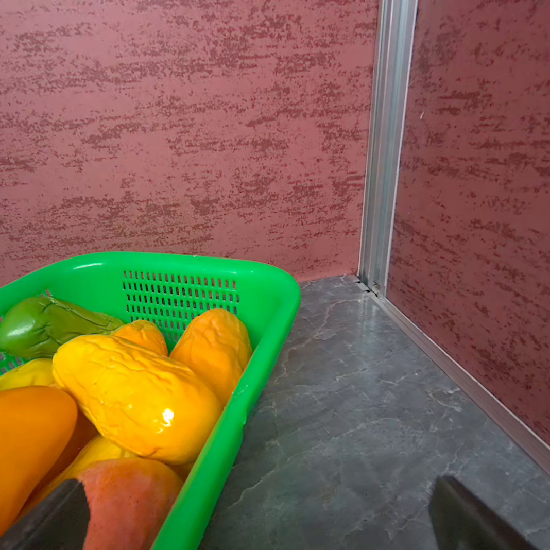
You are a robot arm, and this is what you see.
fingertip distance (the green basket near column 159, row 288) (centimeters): 29
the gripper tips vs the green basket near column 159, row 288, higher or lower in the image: lower
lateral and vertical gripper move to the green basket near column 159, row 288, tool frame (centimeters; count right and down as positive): [-11, 6]
